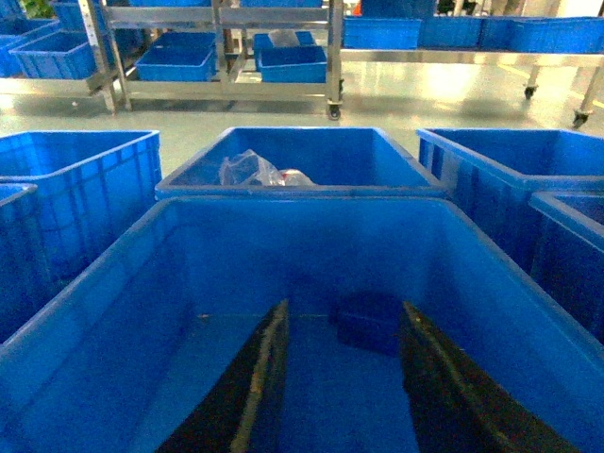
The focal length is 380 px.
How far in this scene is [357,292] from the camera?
458mm

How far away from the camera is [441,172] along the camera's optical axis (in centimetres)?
73.0

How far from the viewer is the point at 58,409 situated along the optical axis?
224 millimetres

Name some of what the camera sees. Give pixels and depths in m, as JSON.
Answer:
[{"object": "large blue bin", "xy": [113, 283], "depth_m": 0.290}]

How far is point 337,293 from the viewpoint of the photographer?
0.47 meters

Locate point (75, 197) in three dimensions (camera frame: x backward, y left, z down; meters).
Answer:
(-0.554, 0.343, -0.056)

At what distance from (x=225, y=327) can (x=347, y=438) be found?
19.6 centimetres

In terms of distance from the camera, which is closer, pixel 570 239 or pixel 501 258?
pixel 501 258

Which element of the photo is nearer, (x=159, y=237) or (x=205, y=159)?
(x=159, y=237)

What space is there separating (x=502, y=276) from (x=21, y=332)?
31.2 centimetres

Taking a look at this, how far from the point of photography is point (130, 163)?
2.378 ft

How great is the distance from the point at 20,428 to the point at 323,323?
310 mm

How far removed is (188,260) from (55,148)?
2.137 ft

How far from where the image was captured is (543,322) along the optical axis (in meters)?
0.23

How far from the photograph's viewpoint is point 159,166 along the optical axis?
0.86m

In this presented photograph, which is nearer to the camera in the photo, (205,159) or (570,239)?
(570,239)

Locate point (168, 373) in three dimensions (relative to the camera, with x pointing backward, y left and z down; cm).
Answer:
(-39.0, 14.6, 14.2)

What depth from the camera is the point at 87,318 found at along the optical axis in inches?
10.05
